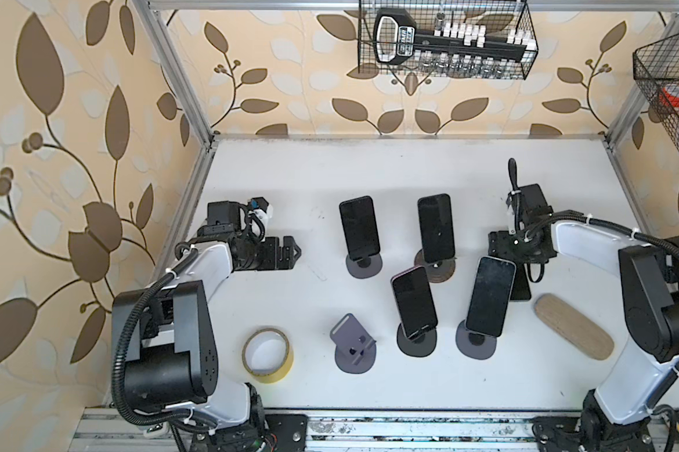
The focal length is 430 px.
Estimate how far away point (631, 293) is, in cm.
51.7
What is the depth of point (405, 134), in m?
1.259
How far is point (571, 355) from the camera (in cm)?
85.0
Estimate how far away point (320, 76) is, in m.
1.106
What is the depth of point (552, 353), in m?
0.861
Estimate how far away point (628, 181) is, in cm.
118.5
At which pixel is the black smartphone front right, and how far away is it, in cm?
(492, 288), 80.9 cm
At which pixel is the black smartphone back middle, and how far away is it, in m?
(434, 210), 0.882 m
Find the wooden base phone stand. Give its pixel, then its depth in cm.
(437, 272), 96.4 cm
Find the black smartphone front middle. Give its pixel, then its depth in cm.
(414, 297), 76.8 cm
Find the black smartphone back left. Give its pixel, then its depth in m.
(360, 214), 0.875 m
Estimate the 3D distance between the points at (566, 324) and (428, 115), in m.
0.639
